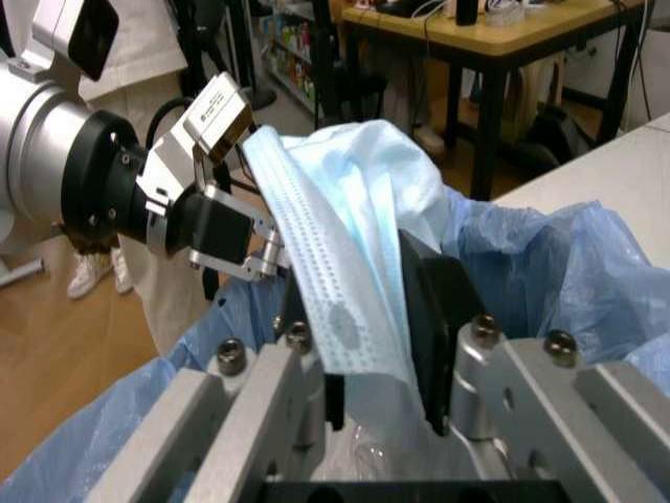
Point x=363, y=158 lies at roughly 0.14 metres from the camera.
The range from the camera to point x=581, y=81 is 2.29 metres.
Taking depth into account, point x=83, y=280 and point x=304, y=79 are 1.92 metres apart.
From where the picture was taken, point x=304, y=79 is about 2.81 metres away.
The depth gap between point x=486, y=172 and the farther point x=83, y=280 is 0.56 metres.
Looking at point x=663, y=75 and point x=570, y=91, the one further back is point x=570, y=91.
Going straight from point x=486, y=172 to point x=581, y=81 covers 1.79 metres.
